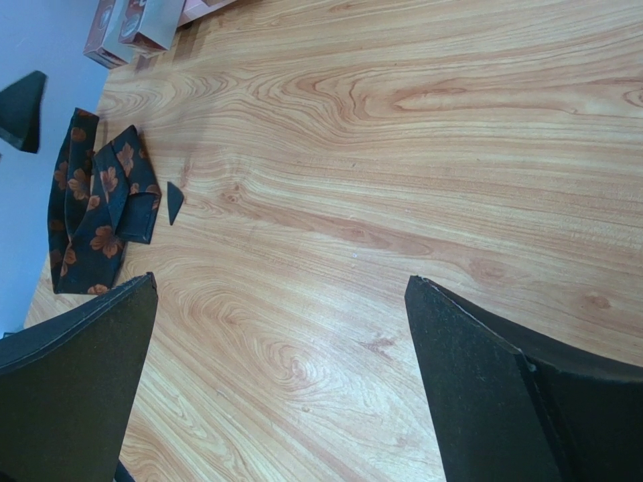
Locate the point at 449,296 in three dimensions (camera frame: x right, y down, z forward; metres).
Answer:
(0.035, 0.015, 0.122)

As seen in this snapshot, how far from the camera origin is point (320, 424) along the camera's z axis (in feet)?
0.894

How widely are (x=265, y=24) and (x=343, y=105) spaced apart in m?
0.158

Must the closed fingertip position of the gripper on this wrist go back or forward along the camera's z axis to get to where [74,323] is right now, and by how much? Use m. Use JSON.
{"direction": "back", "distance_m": 0.053}

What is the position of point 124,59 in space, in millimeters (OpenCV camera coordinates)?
(-244, -226, 512)

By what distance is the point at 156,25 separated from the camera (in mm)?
477

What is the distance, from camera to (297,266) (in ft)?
1.036

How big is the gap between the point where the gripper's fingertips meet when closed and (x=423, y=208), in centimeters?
14.3

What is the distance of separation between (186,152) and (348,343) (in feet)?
0.939

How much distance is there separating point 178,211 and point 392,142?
242 mm

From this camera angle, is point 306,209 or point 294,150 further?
point 294,150

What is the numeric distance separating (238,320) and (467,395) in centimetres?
26.0

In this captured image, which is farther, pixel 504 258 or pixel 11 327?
pixel 11 327

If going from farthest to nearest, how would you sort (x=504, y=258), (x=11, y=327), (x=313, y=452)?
(x=11, y=327) → (x=313, y=452) → (x=504, y=258)

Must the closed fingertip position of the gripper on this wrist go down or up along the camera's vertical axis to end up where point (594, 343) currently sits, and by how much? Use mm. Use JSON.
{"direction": "down", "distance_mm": 28}

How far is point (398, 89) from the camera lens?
0.298 m

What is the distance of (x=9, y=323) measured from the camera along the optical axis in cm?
67.2

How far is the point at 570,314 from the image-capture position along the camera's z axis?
207 millimetres

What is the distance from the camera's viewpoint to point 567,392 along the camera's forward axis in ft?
0.220

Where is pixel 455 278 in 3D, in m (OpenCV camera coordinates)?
(0.072, 0.020, 0.244)

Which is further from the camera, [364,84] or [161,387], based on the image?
[161,387]

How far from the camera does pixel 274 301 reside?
321 millimetres

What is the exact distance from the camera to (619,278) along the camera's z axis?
200 millimetres

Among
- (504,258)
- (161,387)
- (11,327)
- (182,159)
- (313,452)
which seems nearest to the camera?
(504,258)

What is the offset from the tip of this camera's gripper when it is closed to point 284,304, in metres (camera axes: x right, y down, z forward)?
(-0.012, 0.030, 0.166)

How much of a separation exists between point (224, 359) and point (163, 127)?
0.297 m

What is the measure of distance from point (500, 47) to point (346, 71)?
4.43 inches
